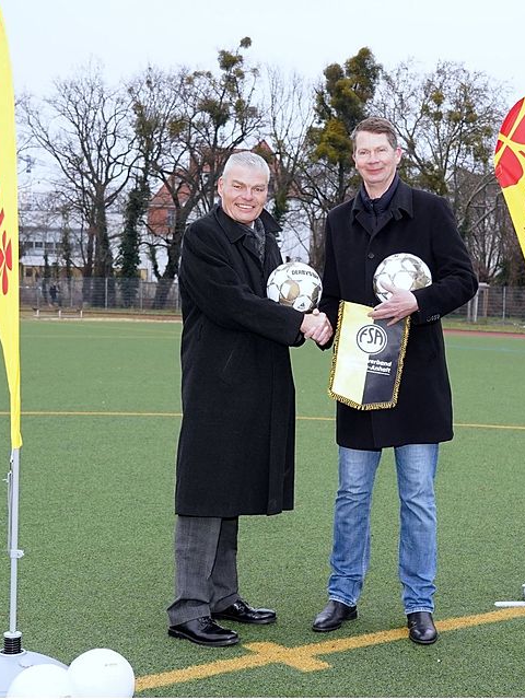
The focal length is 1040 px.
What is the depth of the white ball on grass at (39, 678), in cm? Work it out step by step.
Opposite edges: (7, 690), (71, 690)
Actual size ≈ 19.4 cm
Apparent size = 71 − 7 = 64 px
Distance = focal length × actual size ÷ apparent size = 1040 × 19.4 ÷ 64 = 315.2 cm
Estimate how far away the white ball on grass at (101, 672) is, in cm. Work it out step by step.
Opposite edges: (68, 672), (134, 673)
Actual size ≈ 20.8 cm
Apparent size = √((134 − 68)² + (673 − 672)²) = 66 px
Distance = focal length × actual size ÷ apparent size = 1040 × 20.8 ÷ 66 = 327.8 cm
